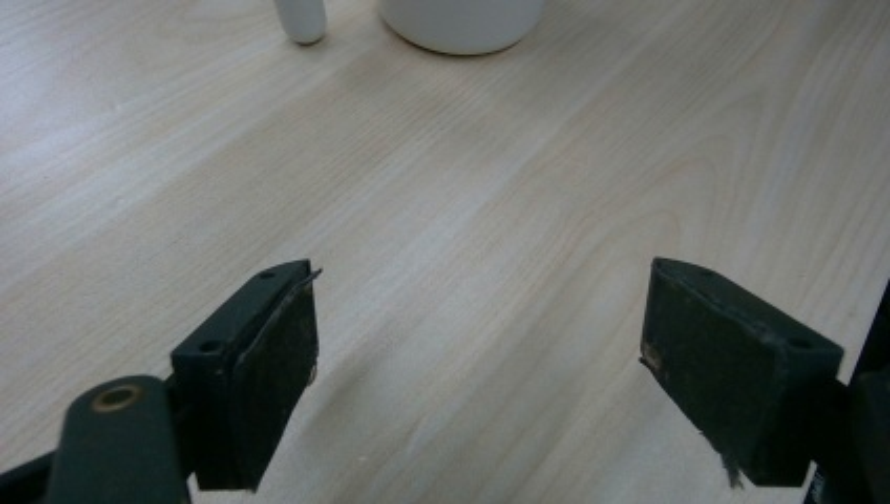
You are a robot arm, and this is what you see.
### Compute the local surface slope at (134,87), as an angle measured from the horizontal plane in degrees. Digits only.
0

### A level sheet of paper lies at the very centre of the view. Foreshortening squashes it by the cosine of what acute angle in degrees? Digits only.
30

